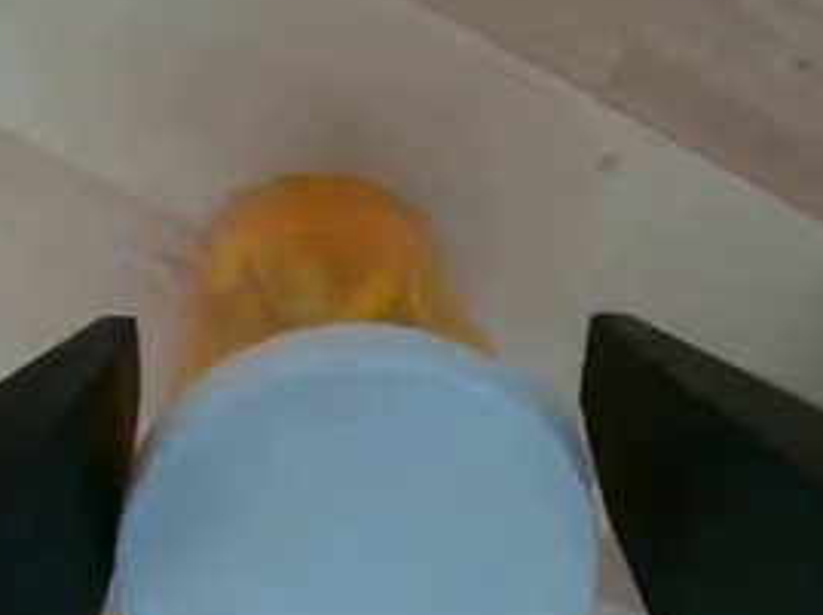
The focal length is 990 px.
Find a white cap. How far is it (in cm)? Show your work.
Pixel: (359, 549)
Opposite edges: (123, 529), (595, 529)
Size in the image = 595 - 123 = 472 px
True size ≈ 4.2 cm
Distance = focal length * true size / size in the image = 990 * 4.2 / 472 = 8.8 cm
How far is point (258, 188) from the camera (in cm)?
14.7
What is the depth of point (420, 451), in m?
0.086
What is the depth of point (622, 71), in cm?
14.2
